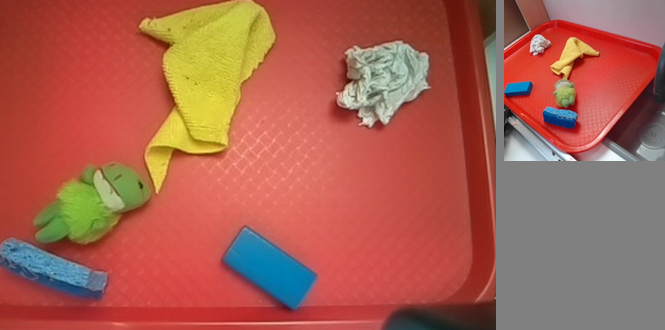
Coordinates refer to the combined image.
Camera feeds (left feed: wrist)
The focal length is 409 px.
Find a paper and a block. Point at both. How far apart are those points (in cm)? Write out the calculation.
Paper: at (384, 84), depth ≈ 28.9 cm
Block: at (269, 267), depth ≈ 28.1 cm
Gap across the image ≈ 15.5 cm
Depth gap = 28.9 - 28.1 = 0.8 cm
Distance = √(gap across the image² + depth gap²) = √(15.5² + 0.8²) = 15.5 cm
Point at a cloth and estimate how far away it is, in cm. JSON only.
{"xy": [208, 74], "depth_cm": 29.3}
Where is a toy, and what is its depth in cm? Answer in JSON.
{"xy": [88, 203], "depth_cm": 27.7}
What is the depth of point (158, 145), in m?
0.291
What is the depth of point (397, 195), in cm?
30.1
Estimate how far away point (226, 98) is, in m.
0.297
